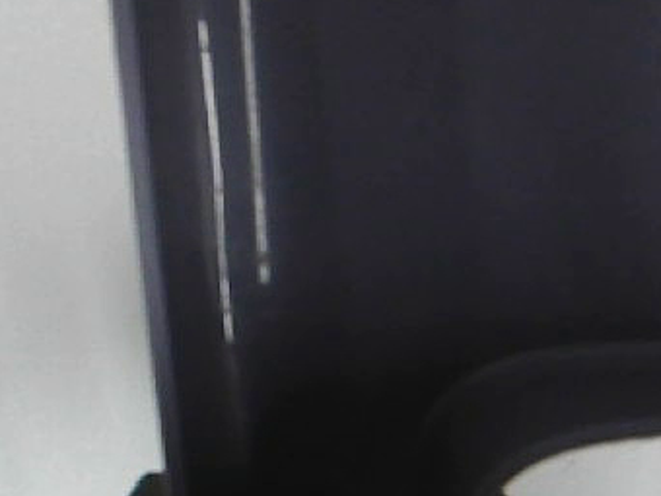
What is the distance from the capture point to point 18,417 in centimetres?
17.7

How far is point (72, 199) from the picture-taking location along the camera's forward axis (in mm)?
167

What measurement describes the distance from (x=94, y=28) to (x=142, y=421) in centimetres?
7.1

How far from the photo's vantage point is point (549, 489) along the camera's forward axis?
0.599 ft

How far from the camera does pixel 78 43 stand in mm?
160

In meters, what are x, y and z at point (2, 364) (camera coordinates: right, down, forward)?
(-0.060, 0.021, 0.175)

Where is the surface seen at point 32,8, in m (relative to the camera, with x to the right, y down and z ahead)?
(-0.049, -0.039, 0.159)

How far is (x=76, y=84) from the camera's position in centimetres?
16.2

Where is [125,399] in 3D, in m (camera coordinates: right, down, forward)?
(-0.038, 0.028, 0.177)

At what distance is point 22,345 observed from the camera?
174mm

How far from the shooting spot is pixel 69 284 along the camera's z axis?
17.1cm

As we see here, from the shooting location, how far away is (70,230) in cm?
16.8

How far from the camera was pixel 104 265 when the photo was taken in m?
0.17
